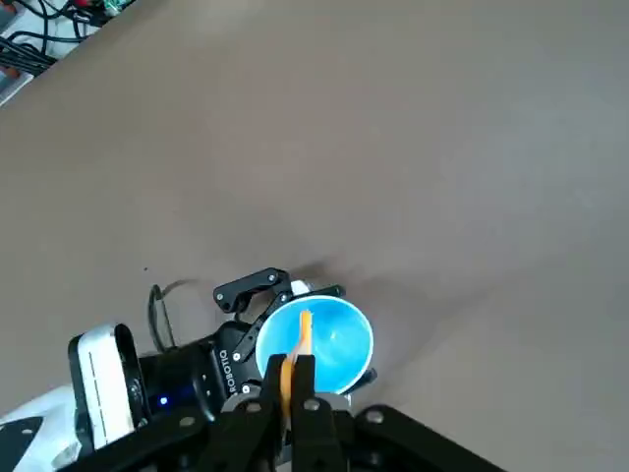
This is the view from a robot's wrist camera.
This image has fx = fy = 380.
Question: Work out how far the point at [474, 198] is from the camera's viewpoint.
A. 48.7 cm
B. 20.7 cm
C. 13.5 cm
D. 31.7 cm
Answer: D

Question: Find the distance between the blue cup @ [319, 345] and the camera.
A. 128.7 cm
B. 261.1 cm
C. 31.3 cm
D. 63.4 cm
Answer: C

Question: depth from camera for the point at [236, 189]
A. 38.2 cm
B. 21.2 cm
Answer: A

Question: Is the point at [120, 253] farther from the camera than the point at [442, 94], or is it the other way around?
A. the point at [120, 253]
B. the point at [442, 94]
Answer: A

Question: What depth would a depth sensor at the camera report for the point at [523, 263]?
A. 59.3 cm
B. 15.4 cm
C. 30.2 cm
Answer: C

Question: The point at [474, 198] is how far from the point at [120, 253]?
A. 36.5 cm
B. 16.9 cm
Answer: A

Question: Which sits in front relative to the camera, the point at [46, 370] or the point at [574, 147]?
A. the point at [574, 147]
B. the point at [46, 370]
Answer: A

